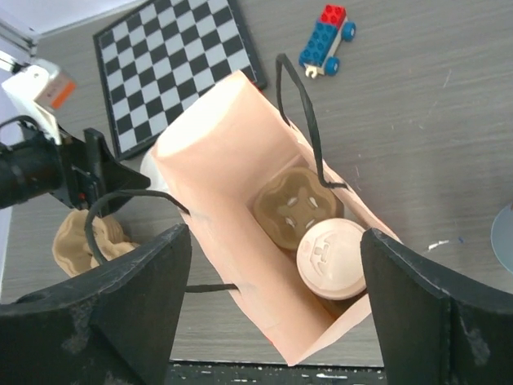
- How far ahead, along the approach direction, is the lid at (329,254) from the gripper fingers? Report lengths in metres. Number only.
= 0.114
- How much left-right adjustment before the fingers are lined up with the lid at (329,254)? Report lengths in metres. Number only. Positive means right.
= +0.054
